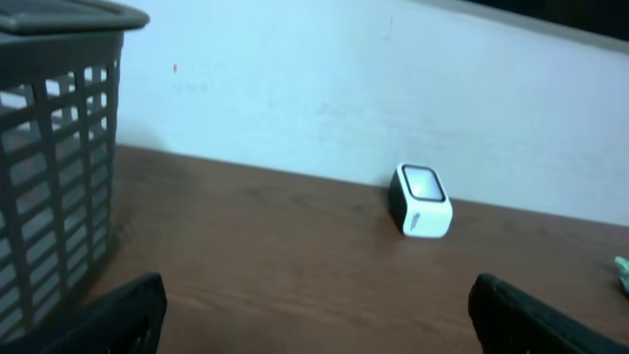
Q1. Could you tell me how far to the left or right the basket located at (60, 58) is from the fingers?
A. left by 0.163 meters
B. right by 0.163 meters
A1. A

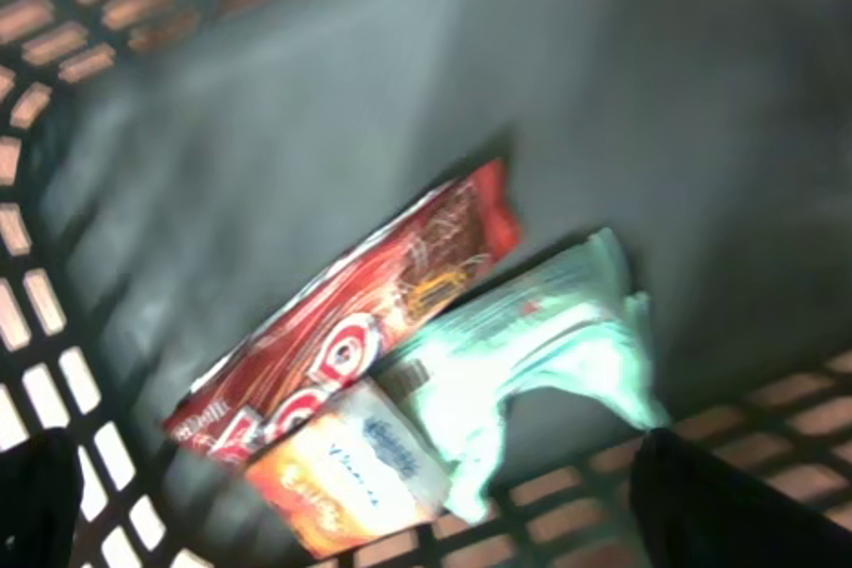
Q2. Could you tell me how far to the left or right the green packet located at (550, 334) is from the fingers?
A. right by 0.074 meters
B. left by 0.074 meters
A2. A

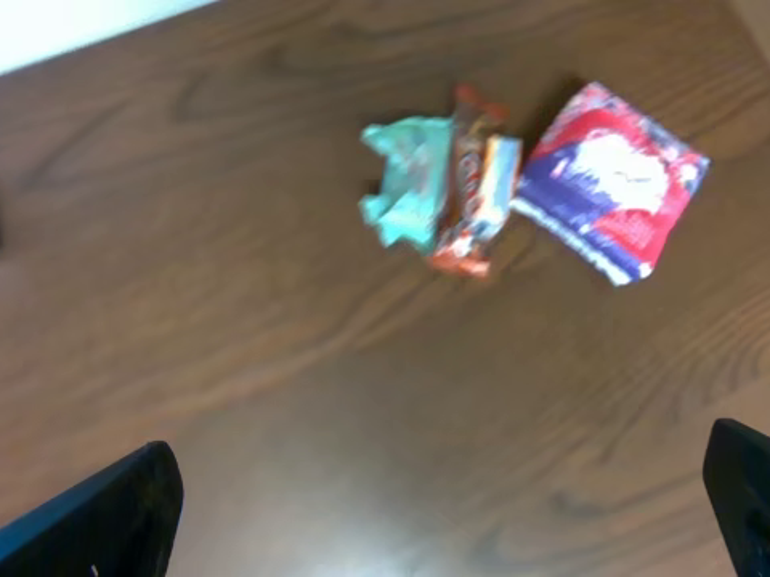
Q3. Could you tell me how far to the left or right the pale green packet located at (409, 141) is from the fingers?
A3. left by 0.019 meters

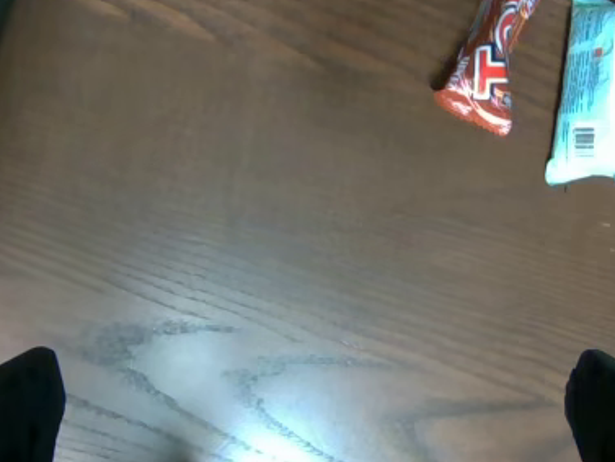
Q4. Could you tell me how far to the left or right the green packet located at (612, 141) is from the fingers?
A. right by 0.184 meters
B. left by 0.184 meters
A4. A

